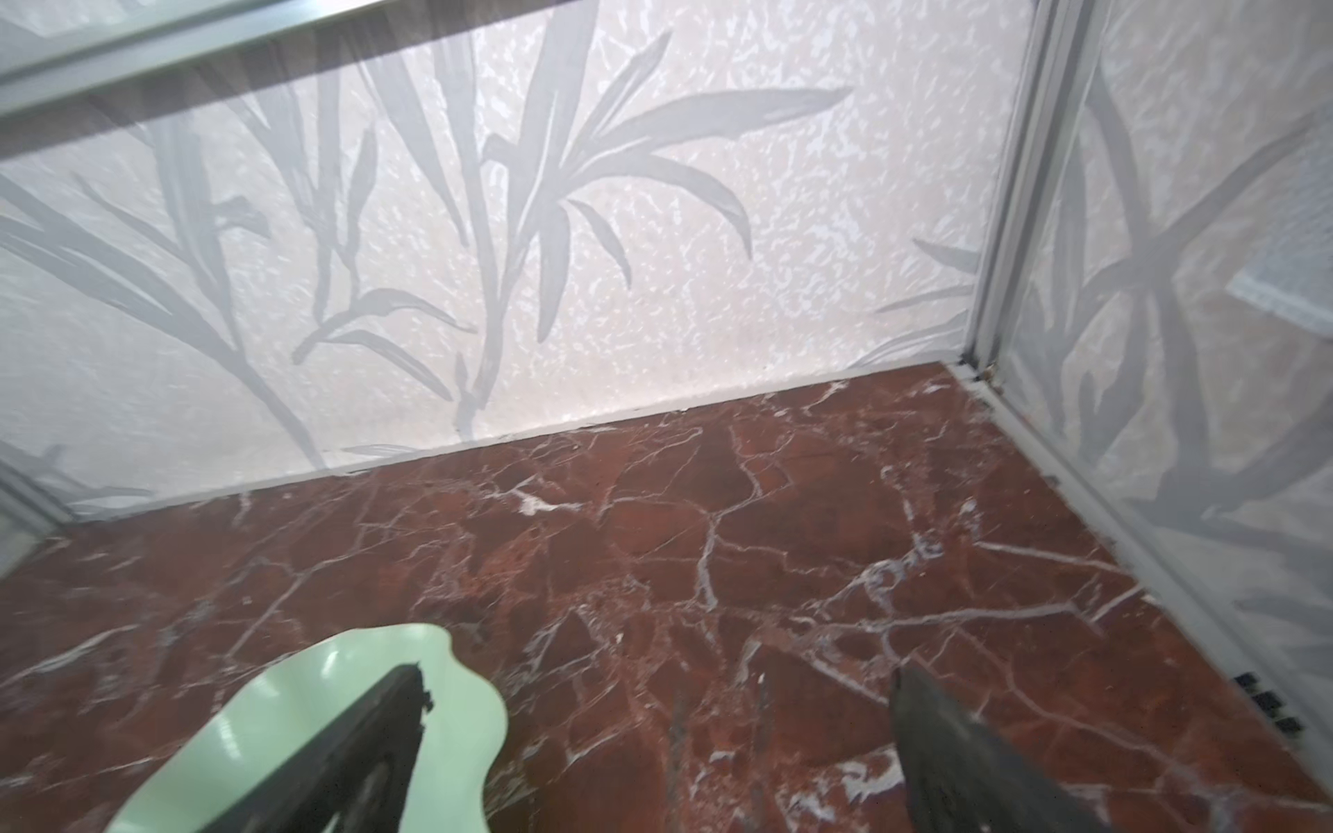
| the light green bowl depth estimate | 30 centimetres |
